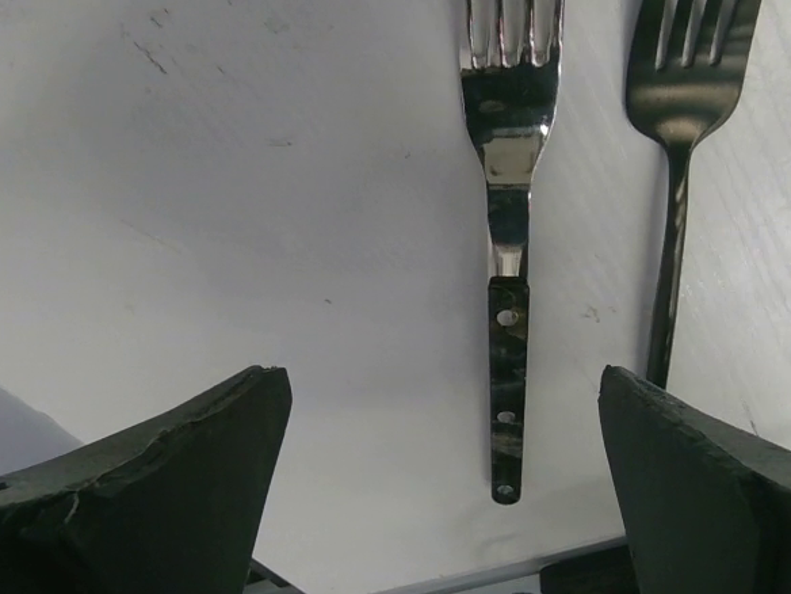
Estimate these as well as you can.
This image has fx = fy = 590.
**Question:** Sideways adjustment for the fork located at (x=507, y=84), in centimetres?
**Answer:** Right: 1.6 cm.

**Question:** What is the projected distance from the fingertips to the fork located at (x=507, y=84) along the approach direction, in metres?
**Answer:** 0.052 m.

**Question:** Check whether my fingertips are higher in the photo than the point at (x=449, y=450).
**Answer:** Yes.

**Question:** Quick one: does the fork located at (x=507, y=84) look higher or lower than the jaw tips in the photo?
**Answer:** Higher.

